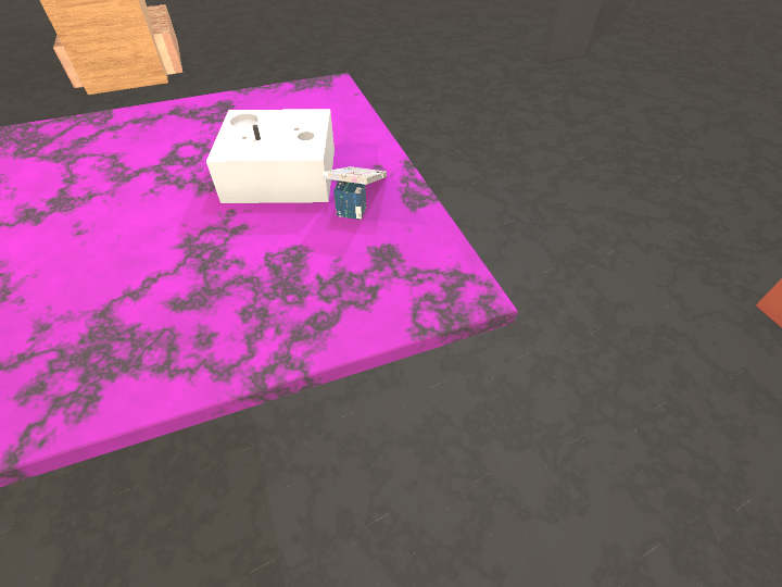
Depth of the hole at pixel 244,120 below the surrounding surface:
1.0 centimetres
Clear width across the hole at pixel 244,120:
4.6 centimetres
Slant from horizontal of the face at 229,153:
0 deg
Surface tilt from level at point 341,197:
89 deg
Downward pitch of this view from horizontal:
49 deg
